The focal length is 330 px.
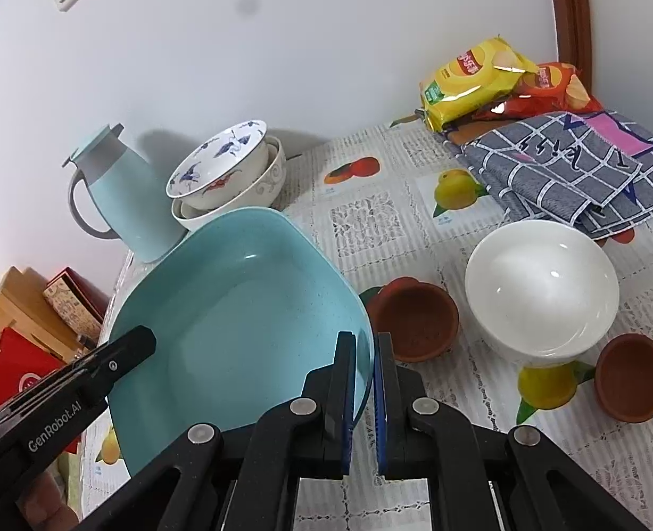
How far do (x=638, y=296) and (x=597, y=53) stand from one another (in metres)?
0.51

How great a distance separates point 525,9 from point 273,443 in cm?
69.9

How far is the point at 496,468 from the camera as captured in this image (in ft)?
0.19

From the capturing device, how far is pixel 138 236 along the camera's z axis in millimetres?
489

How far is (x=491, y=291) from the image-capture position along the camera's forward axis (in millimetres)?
238

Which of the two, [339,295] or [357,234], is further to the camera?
[357,234]

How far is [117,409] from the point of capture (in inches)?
5.65

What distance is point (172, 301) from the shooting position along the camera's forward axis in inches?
7.09

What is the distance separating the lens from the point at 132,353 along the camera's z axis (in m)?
0.15

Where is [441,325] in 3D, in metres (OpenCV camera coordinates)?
(0.093, 0.049, 0.254)

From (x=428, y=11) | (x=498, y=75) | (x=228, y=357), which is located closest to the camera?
(x=228, y=357)

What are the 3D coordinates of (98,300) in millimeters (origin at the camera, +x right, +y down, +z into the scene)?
(-666, 103, 782)

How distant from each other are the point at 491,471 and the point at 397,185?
0.38m

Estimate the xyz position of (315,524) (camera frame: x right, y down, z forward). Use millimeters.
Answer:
(-16, 204, 200)

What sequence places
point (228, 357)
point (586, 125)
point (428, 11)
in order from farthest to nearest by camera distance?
point (428, 11) > point (586, 125) > point (228, 357)

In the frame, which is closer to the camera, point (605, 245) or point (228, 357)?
point (228, 357)

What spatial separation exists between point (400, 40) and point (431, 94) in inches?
5.12

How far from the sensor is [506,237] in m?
0.24

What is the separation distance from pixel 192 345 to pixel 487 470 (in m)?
0.16

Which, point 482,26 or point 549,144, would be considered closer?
point 549,144

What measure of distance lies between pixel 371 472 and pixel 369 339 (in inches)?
6.56

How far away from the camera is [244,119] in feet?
1.70

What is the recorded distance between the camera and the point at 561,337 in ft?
0.70
